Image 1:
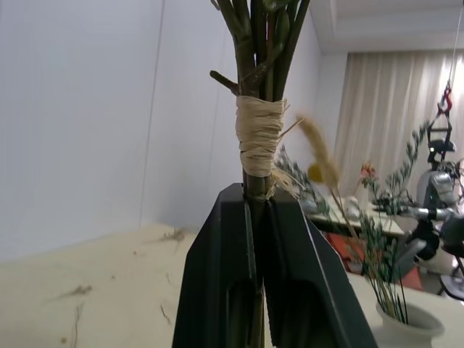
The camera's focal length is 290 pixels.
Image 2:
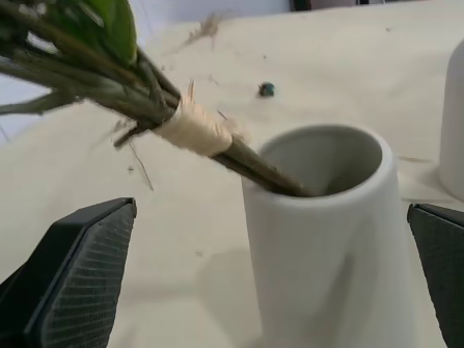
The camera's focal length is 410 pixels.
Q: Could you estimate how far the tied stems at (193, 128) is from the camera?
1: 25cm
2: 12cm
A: 2
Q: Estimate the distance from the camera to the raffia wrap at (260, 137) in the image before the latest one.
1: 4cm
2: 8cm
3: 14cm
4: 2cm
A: 2
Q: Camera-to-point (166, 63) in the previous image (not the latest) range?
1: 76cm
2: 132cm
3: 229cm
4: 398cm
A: 1
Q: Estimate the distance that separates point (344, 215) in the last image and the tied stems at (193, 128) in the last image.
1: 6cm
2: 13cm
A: 1
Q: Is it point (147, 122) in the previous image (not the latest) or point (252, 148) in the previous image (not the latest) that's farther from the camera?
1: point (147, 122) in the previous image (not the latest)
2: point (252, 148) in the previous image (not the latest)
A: 1
